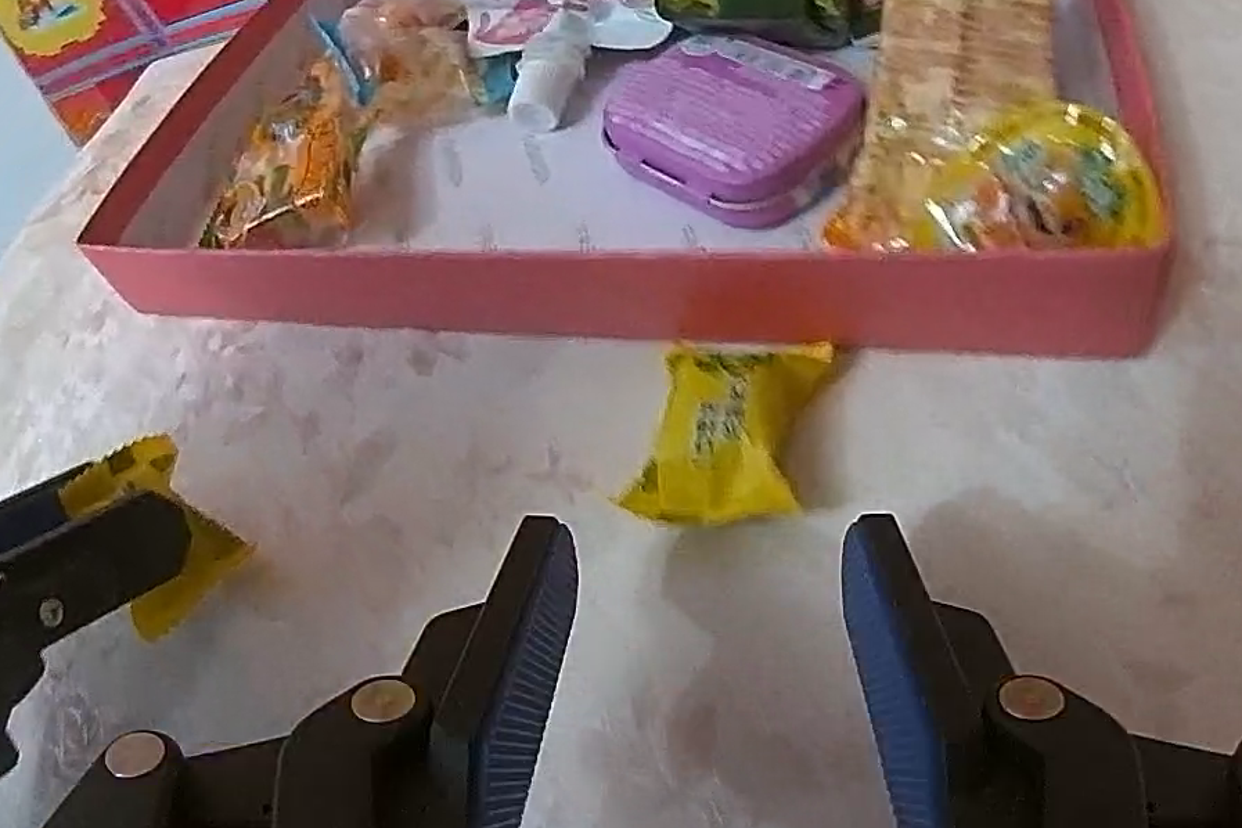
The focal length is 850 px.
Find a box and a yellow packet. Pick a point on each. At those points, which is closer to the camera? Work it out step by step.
Box: at (507, 218), depth ≈ 21.0 cm
Yellow packet: at (730, 405), depth ≈ 14.2 cm
Comparison: 14.2 < 21.0
Closer: yellow packet
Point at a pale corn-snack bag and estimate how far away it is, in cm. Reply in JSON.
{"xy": [969, 4], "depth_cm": 17.2}
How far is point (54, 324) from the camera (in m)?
0.234
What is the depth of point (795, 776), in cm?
11.9
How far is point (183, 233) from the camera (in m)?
0.240
